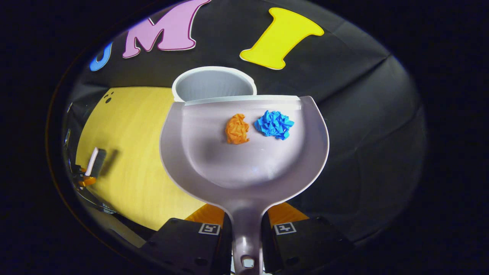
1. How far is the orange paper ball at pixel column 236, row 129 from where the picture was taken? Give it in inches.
6.5 inches
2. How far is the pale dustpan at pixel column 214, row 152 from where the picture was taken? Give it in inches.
6.6 inches
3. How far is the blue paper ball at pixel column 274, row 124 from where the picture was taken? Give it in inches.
6.5 inches
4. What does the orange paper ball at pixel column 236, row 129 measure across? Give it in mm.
33 millimetres
